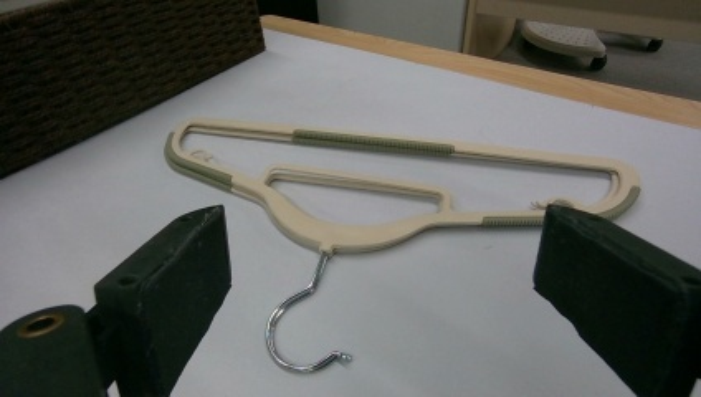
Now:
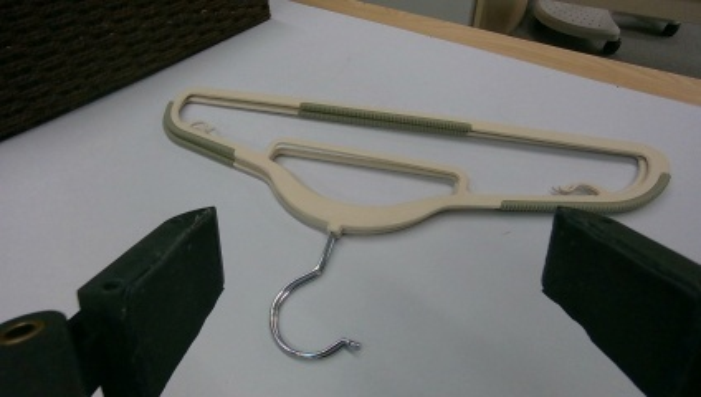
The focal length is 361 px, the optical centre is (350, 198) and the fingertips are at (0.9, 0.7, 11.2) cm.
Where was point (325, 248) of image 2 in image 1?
[318, 267]
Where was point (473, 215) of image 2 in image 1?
[457, 232]
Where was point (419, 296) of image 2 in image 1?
[407, 309]
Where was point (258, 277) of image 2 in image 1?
[255, 296]
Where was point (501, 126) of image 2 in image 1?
[483, 146]
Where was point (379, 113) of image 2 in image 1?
[368, 137]
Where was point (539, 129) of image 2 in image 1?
[518, 148]
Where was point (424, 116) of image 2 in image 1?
[409, 139]
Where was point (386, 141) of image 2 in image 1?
[374, 164]
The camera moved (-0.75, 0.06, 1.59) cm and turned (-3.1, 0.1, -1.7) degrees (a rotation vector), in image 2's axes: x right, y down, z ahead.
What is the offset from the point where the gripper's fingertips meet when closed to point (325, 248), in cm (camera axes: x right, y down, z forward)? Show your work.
Same point in image 1: (318, 267)
Lens distortion: small
With the camera's turn undone = (318, 267) rotated by (3.1, -0.1, 1.7) degrees = (316, 246)
Shift in x = 316 − 325 = -9 px, too small to triangulate
Estimated depth ≈ 22.8 cm
Right of the camera = (x − centre x) × depth / focal length = (325 − 350) × 22.8 / 361 = -1.6 cm
Down from the camera = (y − centre y) × depth / focal length = (248 − 198) × 22.8 / 361 = 3.2 cm
From the fingertips = (right, down, depth) − fingertips = (-1.6, 3.2, 22.8) − (0.9, 0.7, 11.2) = (-2.5, 2.5, 11.6) cm
Between the fingers? no
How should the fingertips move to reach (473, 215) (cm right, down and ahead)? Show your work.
Same point in image 1: (457, 232)
Lens distortion: small
With the camera's turn undone = (457, 232) rotated by (3.1, -0.1, 1.7) degrees = (455, 215)
Shift in x = 455 − 473 = -18 px
Pixels from centre = 455 − 350 = 105 px
Depth = (focal length × move right − pixels from centre × move ahead) / shift = (361 × (-0.75) − 105 × 1.59) / (-18) = (-270.75 − 166.95) / (-18) = -437.7 / (-18) = 24.3 cm
Right of the camera = (x − centre x) × depth / focal length = (473 − 350) × 24.3 / 361 = 8.3 cm
Down from the camera = (y − centre y) × depth / focal length = (215 − 198) × 24.3 / 361 = 1.1 cm
From the fingertips = (right, down, depth) − fingertips = (8.3, 1.1, 24.3) − (0.9, 0.7, 11.2) = (7.4, 0.4, 13.1) cm
Between the fingers? no
